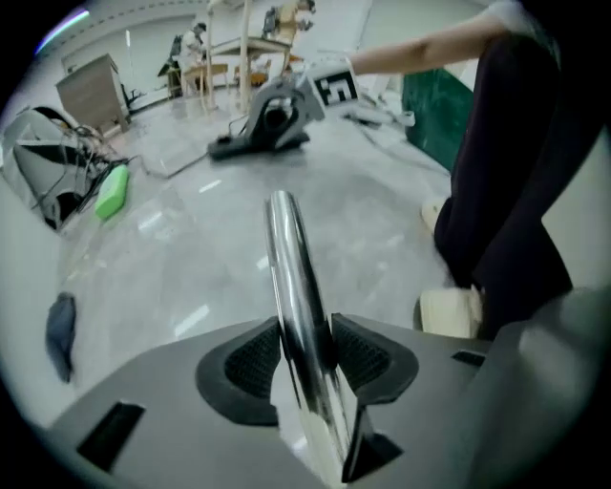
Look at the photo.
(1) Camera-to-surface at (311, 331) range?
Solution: Roughly 0.094 metres.
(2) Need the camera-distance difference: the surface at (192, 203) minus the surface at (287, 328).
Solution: Around 0.140 metres deeper.
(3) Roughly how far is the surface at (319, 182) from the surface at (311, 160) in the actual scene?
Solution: It comes to 0.112 metres.
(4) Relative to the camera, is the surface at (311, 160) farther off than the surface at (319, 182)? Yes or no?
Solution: yes
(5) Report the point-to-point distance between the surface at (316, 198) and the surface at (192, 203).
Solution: Somewhere around 0.252 metres.
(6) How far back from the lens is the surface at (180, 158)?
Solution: The camera is 0.321 metres from the surface at (180, 158).
